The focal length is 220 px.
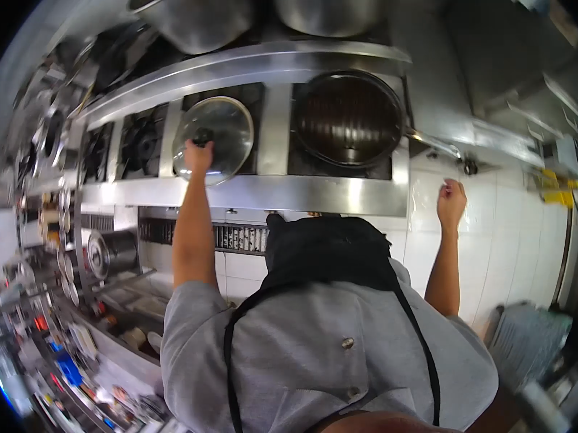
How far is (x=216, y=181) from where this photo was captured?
659mm

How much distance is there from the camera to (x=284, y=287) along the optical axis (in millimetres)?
286

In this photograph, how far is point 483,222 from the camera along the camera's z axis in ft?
3.916

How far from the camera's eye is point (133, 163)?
71.8 cm

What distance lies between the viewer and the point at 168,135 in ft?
2.202

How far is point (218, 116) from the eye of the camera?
736mm

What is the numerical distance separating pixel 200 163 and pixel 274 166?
0.728 ft

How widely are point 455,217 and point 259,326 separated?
0.473m

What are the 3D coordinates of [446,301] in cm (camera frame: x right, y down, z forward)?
(33.1, 18.0, 35.5)

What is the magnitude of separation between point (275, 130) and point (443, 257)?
571 mm

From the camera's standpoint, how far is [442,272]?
1.298 feet

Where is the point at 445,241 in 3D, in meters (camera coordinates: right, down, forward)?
(0.359, 0.056, 0.414)

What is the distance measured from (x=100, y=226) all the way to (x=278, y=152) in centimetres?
233.8

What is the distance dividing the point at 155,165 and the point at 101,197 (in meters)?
1.659

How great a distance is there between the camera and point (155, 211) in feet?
4.801

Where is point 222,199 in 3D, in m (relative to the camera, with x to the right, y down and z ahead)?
(-0.278, -0.071, 0.891)

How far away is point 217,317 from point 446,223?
49.4 centimetres

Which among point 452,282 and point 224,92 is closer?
point 452,282

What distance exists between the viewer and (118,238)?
3.908ft
